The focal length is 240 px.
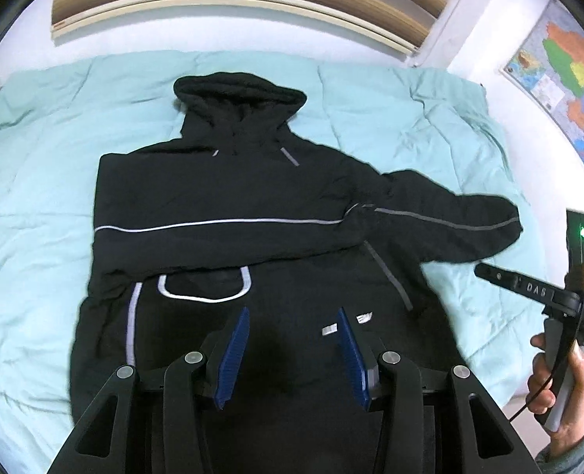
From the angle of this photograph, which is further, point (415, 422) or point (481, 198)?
point (481, 198)

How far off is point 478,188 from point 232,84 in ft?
2.306

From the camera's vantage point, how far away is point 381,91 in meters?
0.662

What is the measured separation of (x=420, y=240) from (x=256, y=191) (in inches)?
12.11

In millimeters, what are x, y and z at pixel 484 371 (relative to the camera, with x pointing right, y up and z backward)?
(392, -269, -310)

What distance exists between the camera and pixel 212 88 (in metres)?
0.428

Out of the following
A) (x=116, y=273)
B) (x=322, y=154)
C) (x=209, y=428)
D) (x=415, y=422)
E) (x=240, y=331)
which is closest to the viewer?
(x=415, y=422)

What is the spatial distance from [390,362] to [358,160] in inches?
18.87

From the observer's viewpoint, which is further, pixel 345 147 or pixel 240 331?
pixel 345 147

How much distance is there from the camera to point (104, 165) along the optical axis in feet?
0.975

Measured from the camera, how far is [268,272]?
0.305 metres

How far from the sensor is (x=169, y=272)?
0.258m

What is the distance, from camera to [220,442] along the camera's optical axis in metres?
0.163

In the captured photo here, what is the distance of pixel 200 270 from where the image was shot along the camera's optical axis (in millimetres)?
278

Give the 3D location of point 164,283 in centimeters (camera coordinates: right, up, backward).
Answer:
(-14.9, -5.3, -24.8)

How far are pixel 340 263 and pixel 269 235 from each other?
11.0 cm

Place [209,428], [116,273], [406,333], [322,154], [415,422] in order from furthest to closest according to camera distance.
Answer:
[322,154] → [406,333] → [116,273] → [209,428] → [415,422]

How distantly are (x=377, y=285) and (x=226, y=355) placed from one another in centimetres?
30.7

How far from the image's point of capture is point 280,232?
1.120ft

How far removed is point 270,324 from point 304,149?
0.330 meters

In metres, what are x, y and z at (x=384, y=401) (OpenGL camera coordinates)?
(0.029, -0.051, -0.058)

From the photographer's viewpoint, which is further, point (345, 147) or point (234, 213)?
point (345, 147)

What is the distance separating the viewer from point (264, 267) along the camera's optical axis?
0.307m
